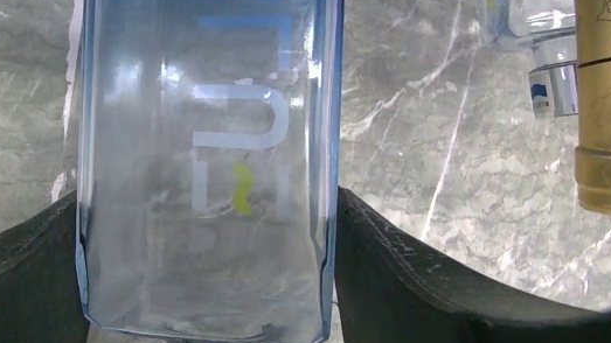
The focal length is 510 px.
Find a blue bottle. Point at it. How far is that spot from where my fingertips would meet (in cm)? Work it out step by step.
Where the fingertips would meet: at (219, 196), depth ~ 14.9 cm
Blue bottle: at (212, 67), depth ~ 11.8 cm
Forward = object depth - fingertip depth = 11.8 - 14.9 = -3.1 cm
Right of the fingertips ~ -0.1 cm
Down from the fingertips ~ -3.4 cm
Straight-line distance = sqrt(forward**2 + right**2 + down**2) = sqrt((-3.1)**2 + (-0.1)**2 + (-3.4)**2) = 4.6 cm
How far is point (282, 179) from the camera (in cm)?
11.7
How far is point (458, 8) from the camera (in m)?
0.286
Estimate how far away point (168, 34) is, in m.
0.118
